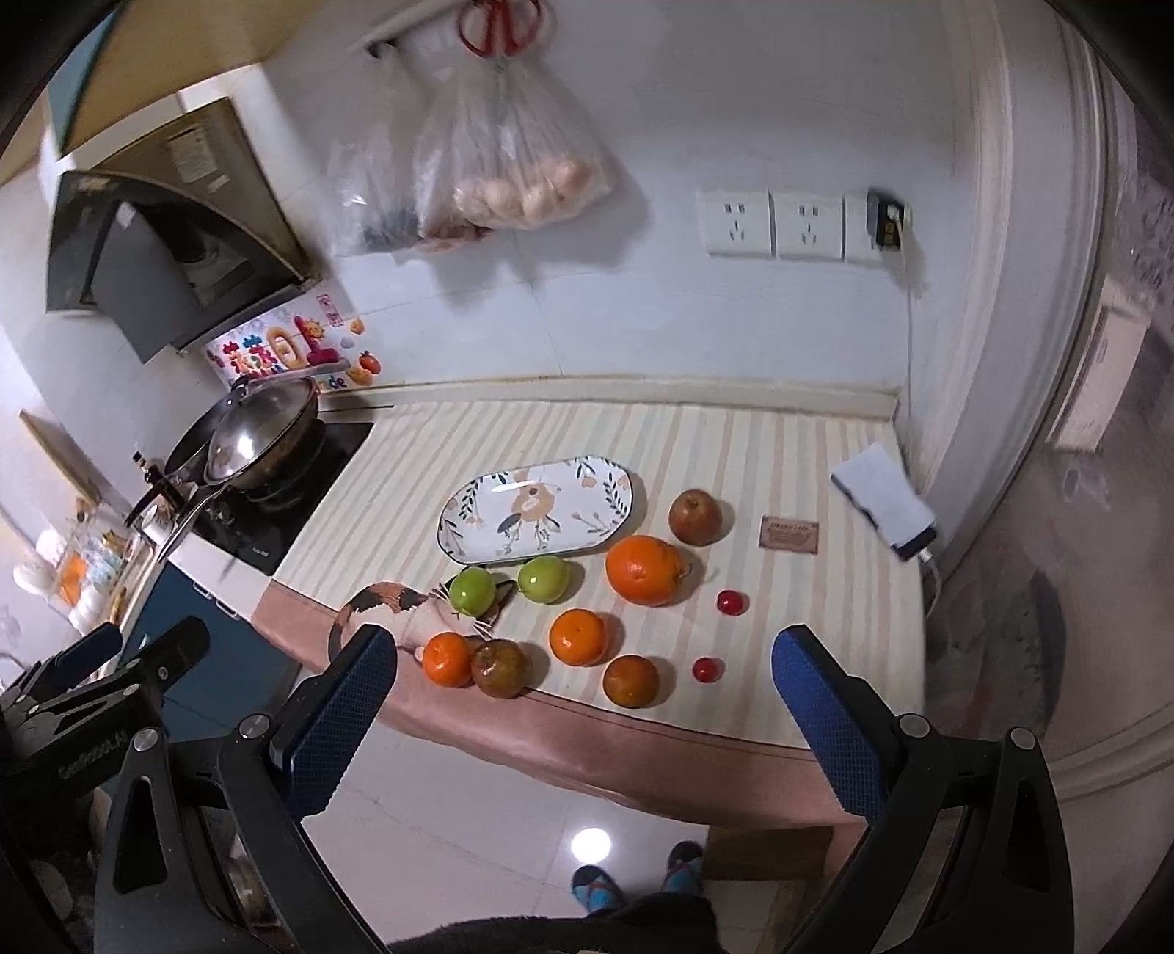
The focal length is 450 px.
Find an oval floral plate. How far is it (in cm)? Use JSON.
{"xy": [540, 507], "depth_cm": 62.6}
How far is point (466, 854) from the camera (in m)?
0.932
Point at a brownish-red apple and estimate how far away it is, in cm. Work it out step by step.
Pixel: (695, 516)
Endpoints: (695, 489), (695, 546)
Apparent size = 546 - 489 = 57 px
Real size ~ 6.6 cm
Distance = focal length * real size / apparent size = 450 * 6.6 / 57 = 52.1 cm
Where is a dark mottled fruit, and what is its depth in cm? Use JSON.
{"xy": [501, 666], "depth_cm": 43.7}
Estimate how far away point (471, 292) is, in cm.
66.2
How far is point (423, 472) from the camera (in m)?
0.752
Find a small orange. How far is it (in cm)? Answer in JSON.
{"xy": [446, 659], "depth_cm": 46.2}
